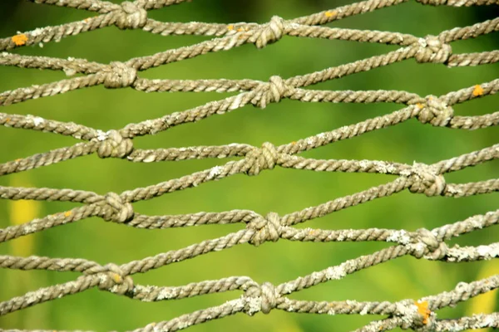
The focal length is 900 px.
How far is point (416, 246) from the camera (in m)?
0.333
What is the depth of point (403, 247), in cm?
33.4
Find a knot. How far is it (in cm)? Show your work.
Position in the image: (433, 51)
Edge pixels: (418, 50), (452, 51)
Apparent span = sqrt((452 - 418)^2 + (51 - 50)^2) = 34 px
Real span ≈ 1.3 cm
Depth = focal length * real span / apparent span = 900 * 1.3 / 34 = 34.4 cm
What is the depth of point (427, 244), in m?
0.332
